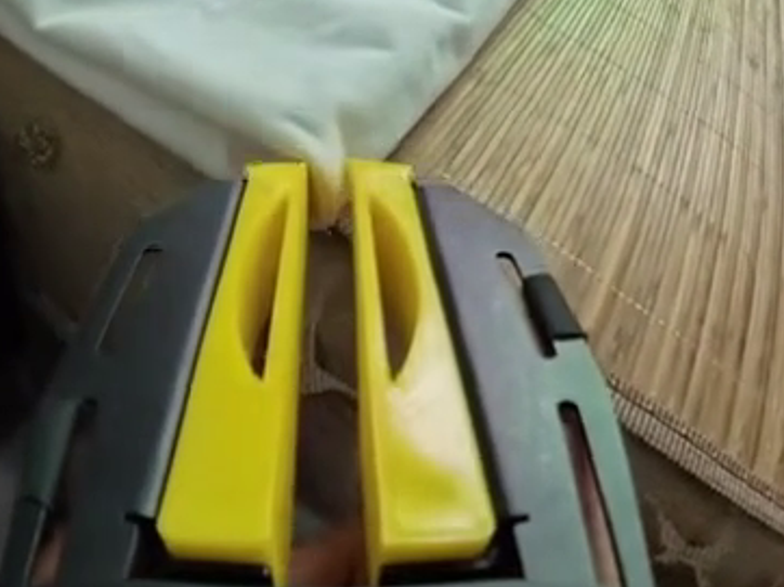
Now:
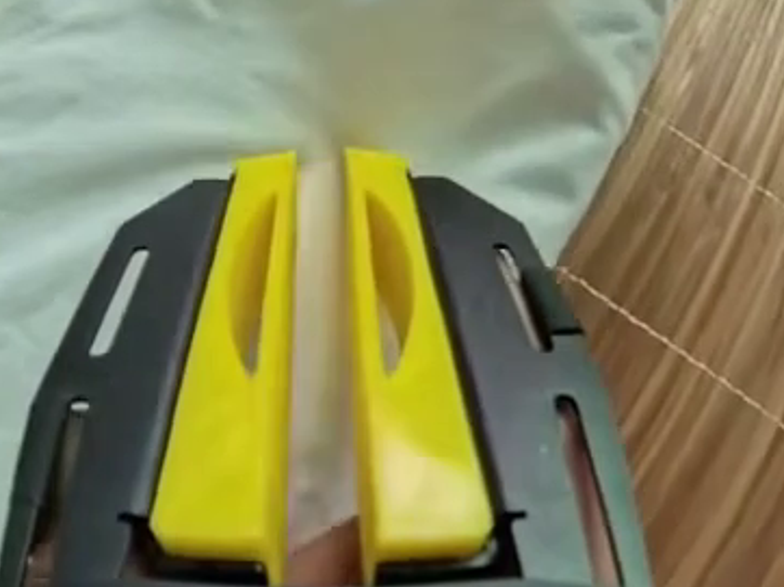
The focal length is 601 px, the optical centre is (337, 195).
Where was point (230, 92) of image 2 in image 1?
out of view
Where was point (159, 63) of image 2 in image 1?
out of view
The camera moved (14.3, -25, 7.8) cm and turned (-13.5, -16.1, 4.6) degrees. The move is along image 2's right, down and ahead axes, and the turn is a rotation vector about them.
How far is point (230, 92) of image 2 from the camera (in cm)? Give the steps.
In image 1: out of view, so can't triangulate
Depth ≈ 17.9 cm
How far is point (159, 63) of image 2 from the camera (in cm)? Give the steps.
In image 1: out of view, so can't triangulate
Depth ≈ 18.5 cm
